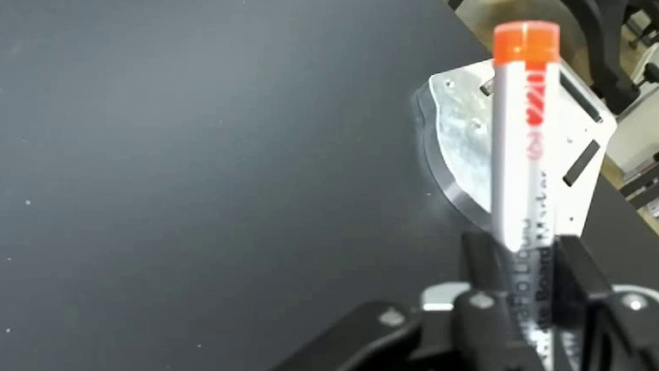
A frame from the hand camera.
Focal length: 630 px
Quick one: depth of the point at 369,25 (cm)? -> 56.8 cm.
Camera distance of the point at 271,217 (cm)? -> 41.0 cm.
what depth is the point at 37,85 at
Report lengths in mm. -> 386 mm.
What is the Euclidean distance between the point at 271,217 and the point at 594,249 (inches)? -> 12.5 in.
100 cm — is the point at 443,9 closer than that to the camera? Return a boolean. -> True
